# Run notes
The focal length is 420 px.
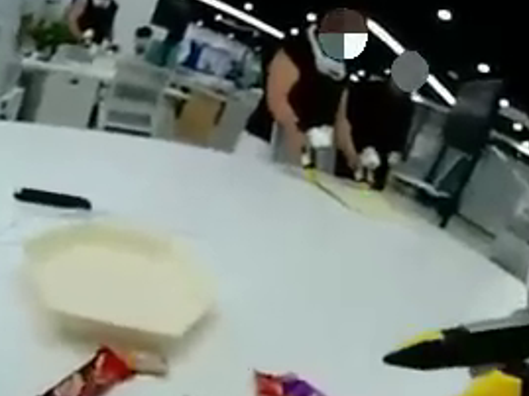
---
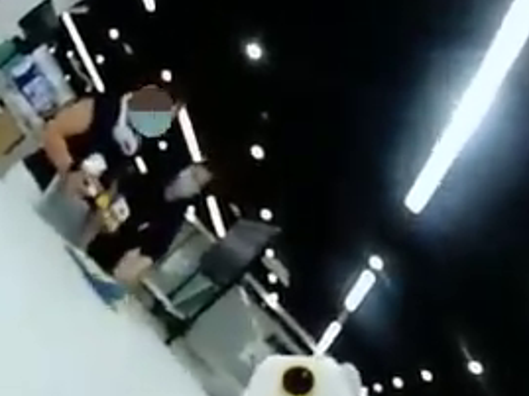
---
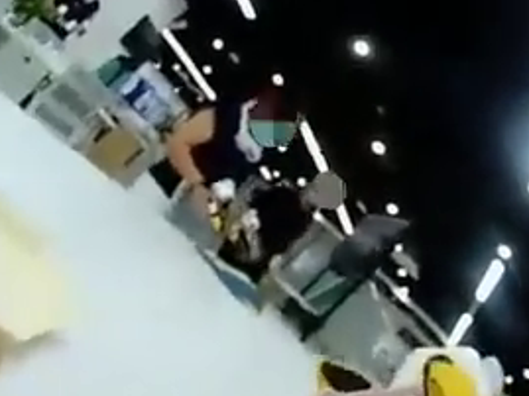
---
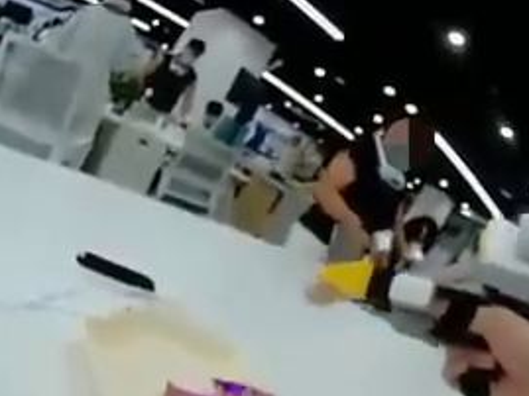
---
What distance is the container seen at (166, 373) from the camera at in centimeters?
39 centimetres
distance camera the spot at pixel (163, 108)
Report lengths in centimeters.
398 centimetres
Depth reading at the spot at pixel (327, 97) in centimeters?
588 centimetres
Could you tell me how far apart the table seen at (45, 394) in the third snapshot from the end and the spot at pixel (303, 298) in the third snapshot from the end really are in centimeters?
588 centimetres
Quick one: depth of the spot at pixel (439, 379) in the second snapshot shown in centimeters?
452 centimetres
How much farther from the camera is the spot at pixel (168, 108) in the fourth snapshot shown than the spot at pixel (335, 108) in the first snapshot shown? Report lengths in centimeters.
237 centimetres
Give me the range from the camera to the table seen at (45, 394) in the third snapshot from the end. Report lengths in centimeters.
43 centimetres
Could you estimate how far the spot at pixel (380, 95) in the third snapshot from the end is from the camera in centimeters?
319 centimetres
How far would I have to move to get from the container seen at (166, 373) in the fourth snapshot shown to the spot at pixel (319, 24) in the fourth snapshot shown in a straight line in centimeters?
443 centimetres
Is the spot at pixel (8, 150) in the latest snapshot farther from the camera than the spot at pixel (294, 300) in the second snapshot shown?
Nope
